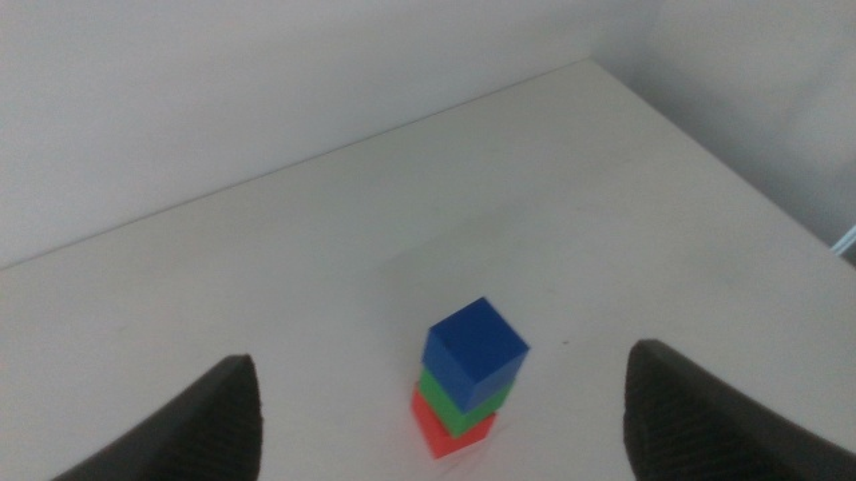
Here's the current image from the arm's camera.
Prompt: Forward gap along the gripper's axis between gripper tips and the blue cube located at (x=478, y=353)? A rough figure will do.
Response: Approximately 0.24 m

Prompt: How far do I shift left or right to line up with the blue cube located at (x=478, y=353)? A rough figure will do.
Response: 0.03 m to the right

